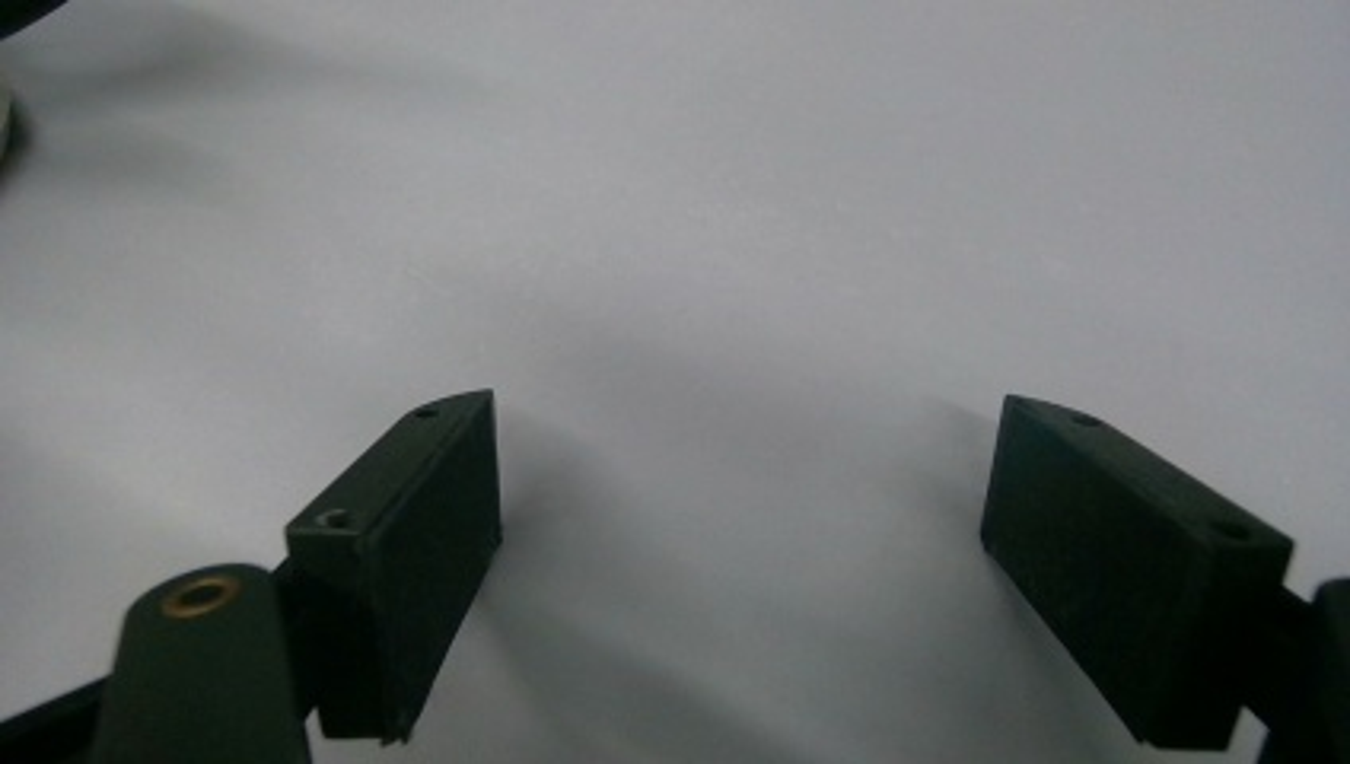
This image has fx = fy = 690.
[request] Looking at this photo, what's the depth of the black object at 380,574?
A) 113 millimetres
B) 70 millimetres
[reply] B)
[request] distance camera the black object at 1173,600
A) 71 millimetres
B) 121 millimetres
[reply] A)
